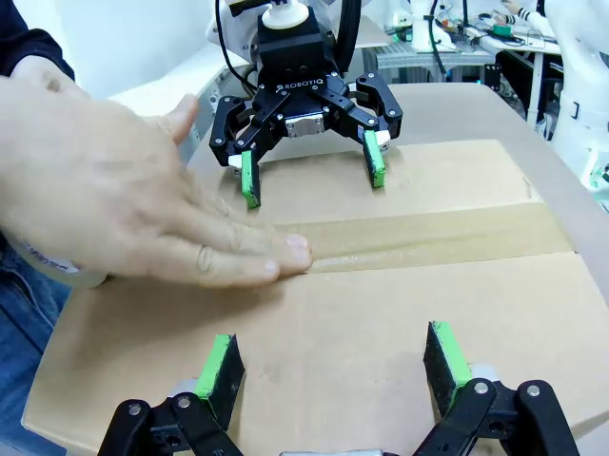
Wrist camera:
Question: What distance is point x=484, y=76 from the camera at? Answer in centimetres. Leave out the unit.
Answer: 139.3

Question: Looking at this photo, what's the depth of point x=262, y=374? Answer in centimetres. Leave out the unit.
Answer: 15.0

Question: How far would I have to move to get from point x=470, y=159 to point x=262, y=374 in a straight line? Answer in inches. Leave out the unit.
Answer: 9.0

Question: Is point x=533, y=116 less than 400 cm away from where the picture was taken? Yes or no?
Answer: Yes.

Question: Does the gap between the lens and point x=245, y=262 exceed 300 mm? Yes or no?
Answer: No.

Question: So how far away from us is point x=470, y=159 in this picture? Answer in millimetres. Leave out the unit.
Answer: 258

